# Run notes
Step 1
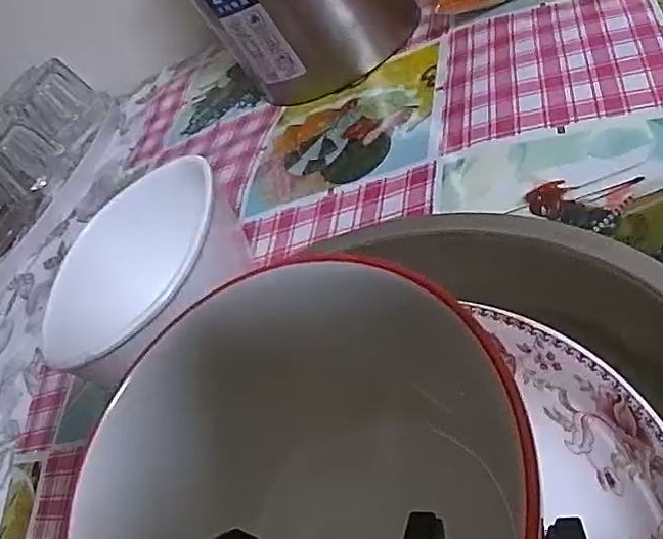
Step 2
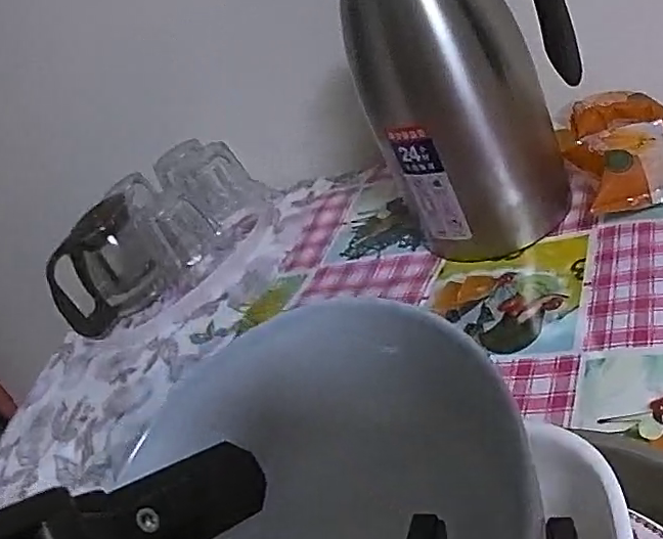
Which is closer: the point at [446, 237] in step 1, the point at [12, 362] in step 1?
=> The point at [446, 237] in step 1.
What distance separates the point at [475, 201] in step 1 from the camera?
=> 27.1 cm.
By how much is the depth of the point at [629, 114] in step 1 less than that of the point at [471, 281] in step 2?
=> 19.1 cm.
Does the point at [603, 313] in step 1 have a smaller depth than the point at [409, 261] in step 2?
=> Yes.
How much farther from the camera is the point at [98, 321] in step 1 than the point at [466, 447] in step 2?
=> 18.9 cm.
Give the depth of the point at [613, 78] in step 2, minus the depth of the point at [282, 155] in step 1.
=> 14.9 cm.
